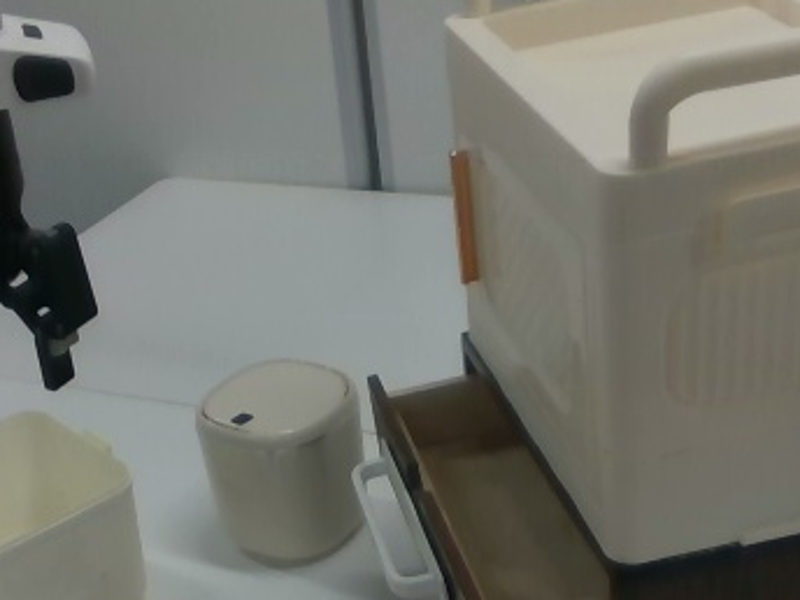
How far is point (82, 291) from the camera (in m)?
0.819
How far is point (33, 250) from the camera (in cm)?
78.9
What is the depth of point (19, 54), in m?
0.748
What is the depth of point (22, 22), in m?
0.782
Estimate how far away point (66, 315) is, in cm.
80.8
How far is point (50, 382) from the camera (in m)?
0.850
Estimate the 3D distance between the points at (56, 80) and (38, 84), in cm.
1.0
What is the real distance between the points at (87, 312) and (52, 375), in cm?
4.9
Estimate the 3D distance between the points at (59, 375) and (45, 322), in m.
0.038
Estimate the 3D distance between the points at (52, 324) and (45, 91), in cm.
13.4
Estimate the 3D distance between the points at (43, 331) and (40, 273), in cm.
4.0
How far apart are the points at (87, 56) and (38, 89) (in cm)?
3.2
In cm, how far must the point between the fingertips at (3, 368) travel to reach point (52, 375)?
5.1
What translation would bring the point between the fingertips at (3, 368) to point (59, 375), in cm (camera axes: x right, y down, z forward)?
4.1, 0.8, -3.4
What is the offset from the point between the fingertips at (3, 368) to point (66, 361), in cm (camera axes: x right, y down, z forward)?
4.6, -0.1, -3.7
